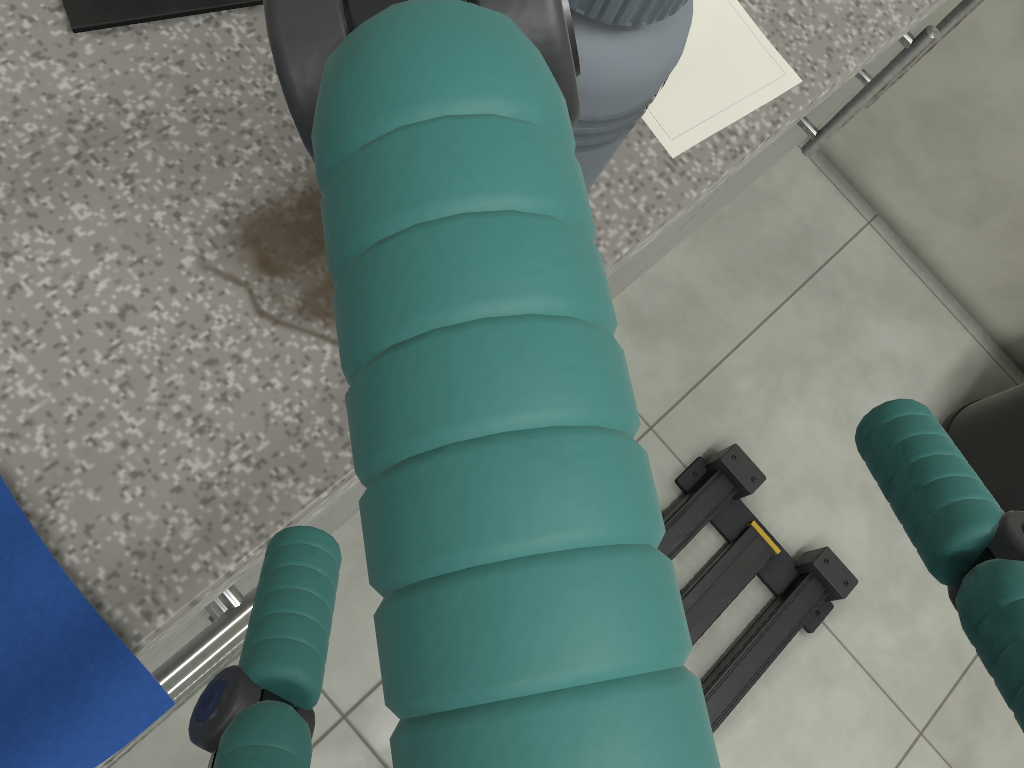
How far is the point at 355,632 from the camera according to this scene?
1215mm

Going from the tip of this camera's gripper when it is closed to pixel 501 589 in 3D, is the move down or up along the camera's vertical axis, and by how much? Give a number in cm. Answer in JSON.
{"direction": "down", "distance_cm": 1.6}

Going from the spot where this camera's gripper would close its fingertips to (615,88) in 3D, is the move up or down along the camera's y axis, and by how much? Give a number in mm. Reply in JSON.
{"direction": "up", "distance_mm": 77}

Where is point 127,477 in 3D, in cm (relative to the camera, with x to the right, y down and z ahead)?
(-15.3, 3.7, 37.3)

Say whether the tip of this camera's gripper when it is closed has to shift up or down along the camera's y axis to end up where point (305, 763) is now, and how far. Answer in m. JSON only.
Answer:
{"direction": "down", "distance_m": 0.071}

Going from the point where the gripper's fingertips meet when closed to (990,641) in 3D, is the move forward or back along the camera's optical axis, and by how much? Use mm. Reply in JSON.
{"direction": "back", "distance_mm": 32}

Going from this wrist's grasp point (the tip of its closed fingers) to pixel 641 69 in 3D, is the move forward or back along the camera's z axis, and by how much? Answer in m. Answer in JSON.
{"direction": "forward", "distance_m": 0.089}

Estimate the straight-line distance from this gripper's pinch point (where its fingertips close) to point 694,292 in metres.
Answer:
1.379

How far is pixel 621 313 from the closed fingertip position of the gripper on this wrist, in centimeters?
130.7

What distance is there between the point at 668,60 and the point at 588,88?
0.085ft

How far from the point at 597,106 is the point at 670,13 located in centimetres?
3.2

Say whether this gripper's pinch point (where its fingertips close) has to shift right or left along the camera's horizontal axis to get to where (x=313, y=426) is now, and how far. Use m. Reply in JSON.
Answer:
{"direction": "left", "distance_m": 0.093}

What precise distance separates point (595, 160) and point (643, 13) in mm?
66

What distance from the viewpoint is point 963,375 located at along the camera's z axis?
5.301 ft

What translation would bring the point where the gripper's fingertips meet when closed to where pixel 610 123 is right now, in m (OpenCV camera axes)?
(0.022, -0.072, 0.108)

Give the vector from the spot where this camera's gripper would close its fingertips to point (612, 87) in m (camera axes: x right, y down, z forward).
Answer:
(0.020, -0.077, 0.090)

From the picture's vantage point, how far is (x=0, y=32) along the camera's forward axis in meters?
0.415

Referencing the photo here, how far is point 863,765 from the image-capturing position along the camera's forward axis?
1349 millimetres

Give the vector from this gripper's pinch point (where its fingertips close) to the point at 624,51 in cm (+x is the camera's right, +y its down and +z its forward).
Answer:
(2.3, -8.5, 8.5)

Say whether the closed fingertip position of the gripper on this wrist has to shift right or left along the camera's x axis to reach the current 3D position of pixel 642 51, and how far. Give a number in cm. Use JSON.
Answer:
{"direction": "right", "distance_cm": 2.8}
